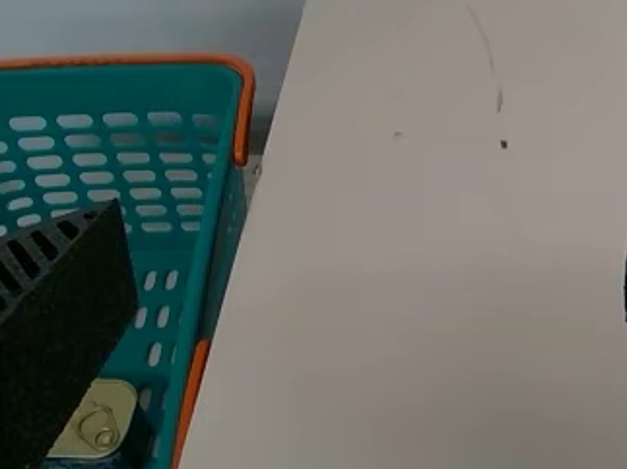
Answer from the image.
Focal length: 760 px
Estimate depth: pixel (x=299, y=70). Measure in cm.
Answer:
Somewhere near 45.2 centimetres.
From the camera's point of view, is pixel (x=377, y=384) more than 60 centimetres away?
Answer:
No.
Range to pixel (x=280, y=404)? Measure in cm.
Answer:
Around 31.6 centimetres.
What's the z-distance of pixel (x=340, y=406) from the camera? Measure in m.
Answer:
Close to 0.311 metres.
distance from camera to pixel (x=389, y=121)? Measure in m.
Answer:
About 0.414 metres from the camera.
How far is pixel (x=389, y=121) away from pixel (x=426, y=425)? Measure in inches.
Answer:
Around 7.0 inches, point to point.
